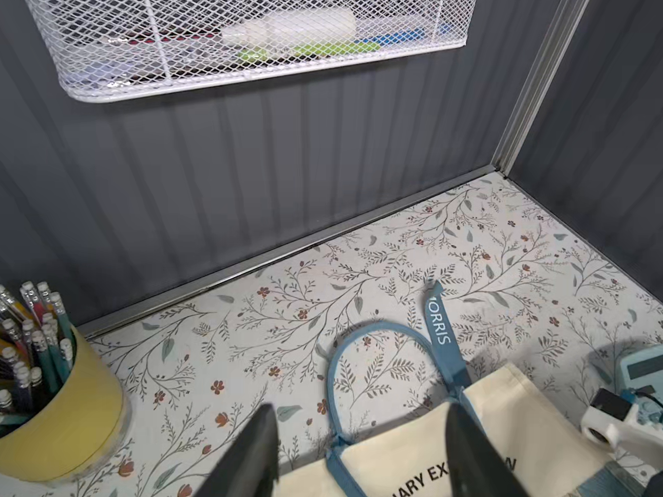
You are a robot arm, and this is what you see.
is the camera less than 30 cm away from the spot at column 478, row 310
no
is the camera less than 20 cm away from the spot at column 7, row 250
no
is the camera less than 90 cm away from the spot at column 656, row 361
yes
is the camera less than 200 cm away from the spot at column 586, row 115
yes
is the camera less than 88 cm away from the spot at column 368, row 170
yes
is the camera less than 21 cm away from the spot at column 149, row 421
no
